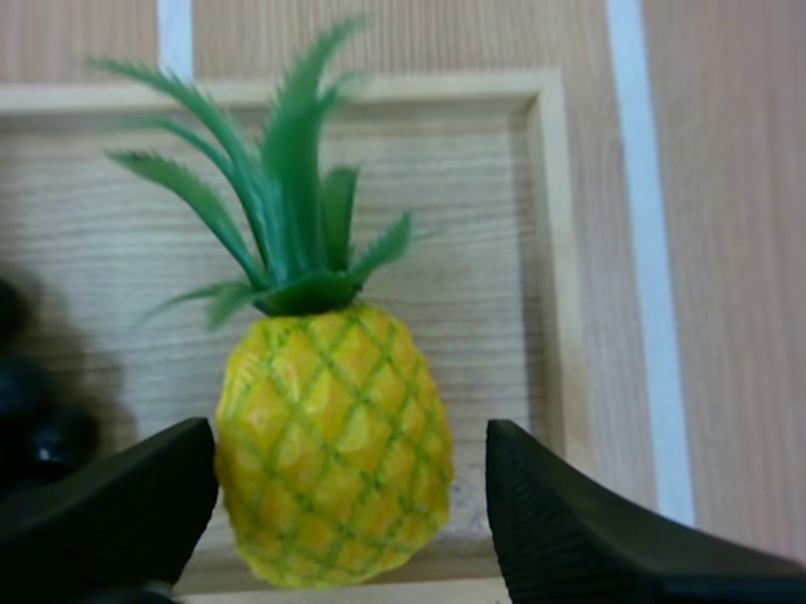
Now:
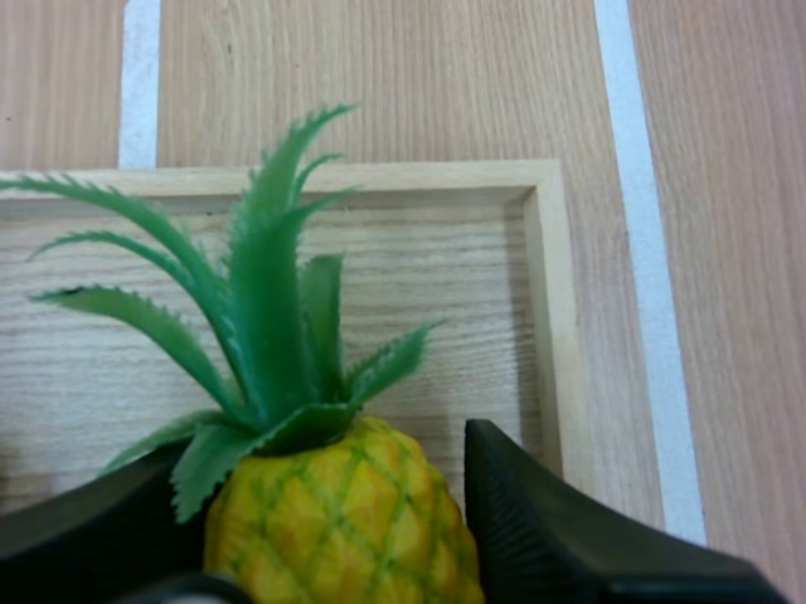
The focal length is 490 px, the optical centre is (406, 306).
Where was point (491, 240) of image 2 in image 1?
[498, 147]
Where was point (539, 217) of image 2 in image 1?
[540, 121]
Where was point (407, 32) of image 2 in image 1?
out of view
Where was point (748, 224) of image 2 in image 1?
[736, 133]
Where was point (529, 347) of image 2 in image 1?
[531, 242]
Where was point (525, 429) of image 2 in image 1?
[526, 313]
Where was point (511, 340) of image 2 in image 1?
[516, 235]
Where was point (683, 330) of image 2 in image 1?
[670, 230]
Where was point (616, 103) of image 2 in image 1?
[616, 20]
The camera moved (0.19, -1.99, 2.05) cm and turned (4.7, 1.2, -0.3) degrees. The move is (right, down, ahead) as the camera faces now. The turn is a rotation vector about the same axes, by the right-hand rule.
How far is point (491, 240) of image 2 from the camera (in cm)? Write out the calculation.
Same point in image 1: (498, 147)
Lens distortion: small
Without the rotation = (498, 147) rotated by (-4.7, -1.2, 0.3) degrees = (486, 191)
Shift in y = 191 - 240 = -49 px
Pixels from centre = 191 - 306 = -115 px
Depth = (focal length × move down - pixels from centre × move ahead) / shift = (490 × (-1.99) - (-115) × 2.05) / (-49) = (-975.1 - (-235.75)) / (-49) = -739.35 / (-49) = 15.1 cm
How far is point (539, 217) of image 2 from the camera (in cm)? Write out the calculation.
Same point in image 1: (540, 121)
Lens distortion: small
Without the rotation = (540, 121) rotated by (-4.7, -1.2, 0.3) degrees = (526, 167)
Shift in y = 167 - 217 = -50 px
Pixels from centre = 167 - 306 = -139 px
Depth = (focal length × move down - pixels from centre × move ahead) / shift = (490 × (-1.99) - (-139) × 2.05) / (-50) = (-975.1 - (-284.95)) / (-50) = -690.15 / (-50) = 13.8 cm
